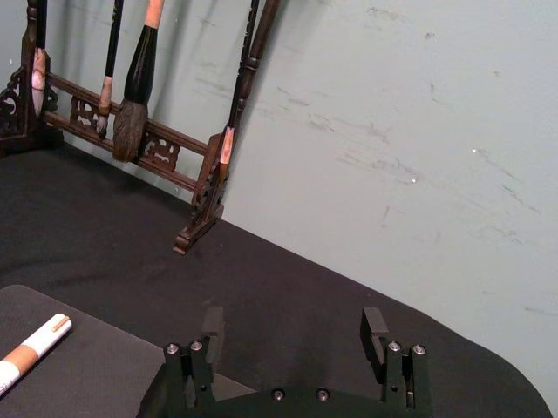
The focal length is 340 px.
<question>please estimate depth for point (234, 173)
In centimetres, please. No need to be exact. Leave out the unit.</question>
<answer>42</answer>
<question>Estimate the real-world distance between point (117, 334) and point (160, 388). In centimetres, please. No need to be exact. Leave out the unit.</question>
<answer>6</answer>
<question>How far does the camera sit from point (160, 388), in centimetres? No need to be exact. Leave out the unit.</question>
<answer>22</answer>
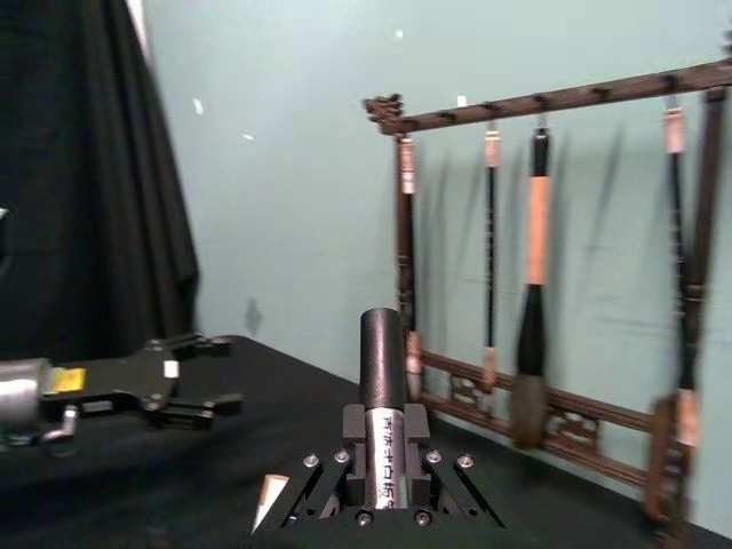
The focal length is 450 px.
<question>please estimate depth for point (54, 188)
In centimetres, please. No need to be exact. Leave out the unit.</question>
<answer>86</answer>
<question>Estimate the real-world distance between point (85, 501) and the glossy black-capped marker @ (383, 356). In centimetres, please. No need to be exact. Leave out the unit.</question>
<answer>41</answer>
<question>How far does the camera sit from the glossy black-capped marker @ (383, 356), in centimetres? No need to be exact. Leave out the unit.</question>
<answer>17</answer>
